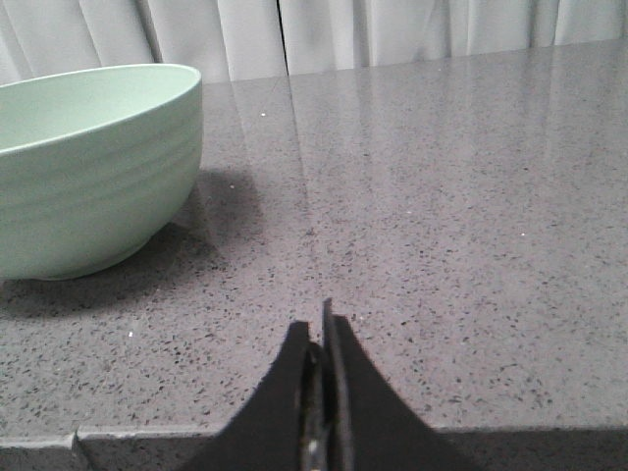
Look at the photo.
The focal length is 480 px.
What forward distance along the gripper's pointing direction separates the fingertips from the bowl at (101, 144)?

Around 0.123 meters.

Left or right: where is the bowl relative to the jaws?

Left.

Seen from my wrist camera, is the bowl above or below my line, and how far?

Up: 0.027 meters.

